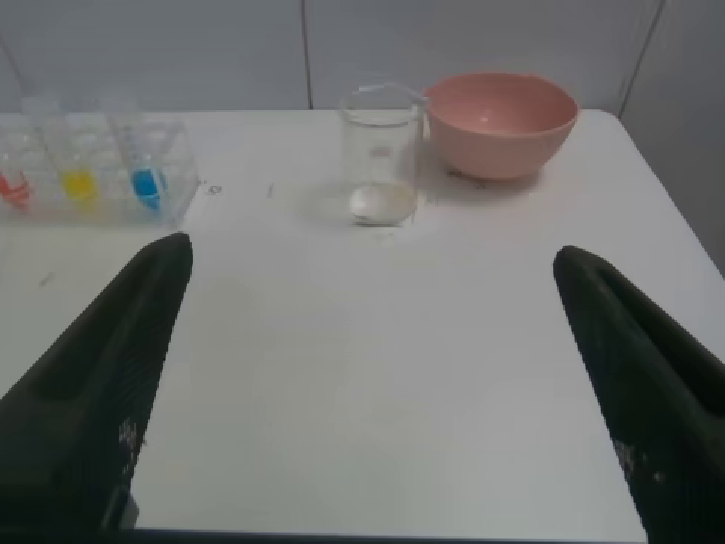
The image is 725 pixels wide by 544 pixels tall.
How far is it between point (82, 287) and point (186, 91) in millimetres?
343

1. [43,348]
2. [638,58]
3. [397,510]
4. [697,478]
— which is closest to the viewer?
[697,478]

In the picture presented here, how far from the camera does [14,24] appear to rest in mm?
596

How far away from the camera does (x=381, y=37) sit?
59.0 cm

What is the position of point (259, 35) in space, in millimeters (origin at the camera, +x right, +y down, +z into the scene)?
(-127, -289, 594)

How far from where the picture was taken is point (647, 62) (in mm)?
601

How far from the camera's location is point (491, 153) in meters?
0.464

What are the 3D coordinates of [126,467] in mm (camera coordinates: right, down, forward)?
(-40, 33, 81)

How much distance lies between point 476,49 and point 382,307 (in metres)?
0.376

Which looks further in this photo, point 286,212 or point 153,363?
point 286,212

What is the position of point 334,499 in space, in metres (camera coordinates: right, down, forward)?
(-0.017, 0.135, 0.289)

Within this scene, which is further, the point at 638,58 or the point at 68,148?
the point at 638,58

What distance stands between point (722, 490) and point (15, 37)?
0.806 m

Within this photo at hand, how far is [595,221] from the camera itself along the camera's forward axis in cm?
47.4

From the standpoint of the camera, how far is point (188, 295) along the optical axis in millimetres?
410

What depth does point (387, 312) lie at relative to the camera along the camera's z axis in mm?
395

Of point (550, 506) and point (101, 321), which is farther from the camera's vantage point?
point (550, 506)

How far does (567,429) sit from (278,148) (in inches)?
16.93

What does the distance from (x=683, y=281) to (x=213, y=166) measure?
47.4cm

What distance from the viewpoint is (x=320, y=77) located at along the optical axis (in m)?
0.628

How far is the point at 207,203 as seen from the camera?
507 millimetres

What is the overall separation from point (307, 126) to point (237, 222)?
20.3 cm

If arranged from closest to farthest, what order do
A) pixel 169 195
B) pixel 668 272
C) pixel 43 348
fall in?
pixel 43 348 < pixel 668 272 < pixel 169 195
